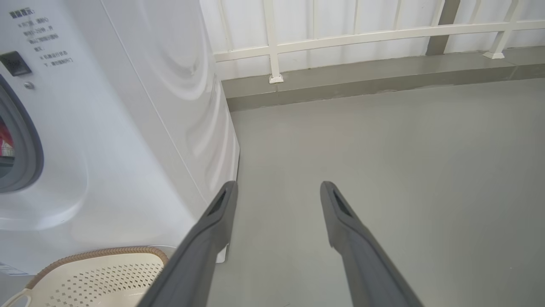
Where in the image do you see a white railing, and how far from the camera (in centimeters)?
[340,41], 91.1 centimeters

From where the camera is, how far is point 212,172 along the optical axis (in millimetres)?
441

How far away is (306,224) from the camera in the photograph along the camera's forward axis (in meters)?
0.505

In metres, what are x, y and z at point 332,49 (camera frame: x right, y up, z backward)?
(0.312, 0.511, -1.031)

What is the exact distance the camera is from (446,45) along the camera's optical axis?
39.54 inches

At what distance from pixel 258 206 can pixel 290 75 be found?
0.744 meters

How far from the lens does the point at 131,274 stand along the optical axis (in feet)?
1.386

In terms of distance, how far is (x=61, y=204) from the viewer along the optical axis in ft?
1.080

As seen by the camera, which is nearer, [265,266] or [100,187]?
[100,187]

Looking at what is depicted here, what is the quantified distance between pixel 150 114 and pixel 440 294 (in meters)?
0.554

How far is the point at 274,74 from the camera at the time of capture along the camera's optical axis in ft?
3.159

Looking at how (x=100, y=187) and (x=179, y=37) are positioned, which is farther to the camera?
(x=179, y=37)

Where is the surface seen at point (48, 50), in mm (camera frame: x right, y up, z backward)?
(-190, 87, -169)

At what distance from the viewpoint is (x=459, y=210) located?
18.42 inches

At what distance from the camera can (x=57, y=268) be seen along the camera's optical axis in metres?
0.383

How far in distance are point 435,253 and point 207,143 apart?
0.516m

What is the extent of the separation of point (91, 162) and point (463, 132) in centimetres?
93.0

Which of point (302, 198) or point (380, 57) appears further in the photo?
point (380, 57)
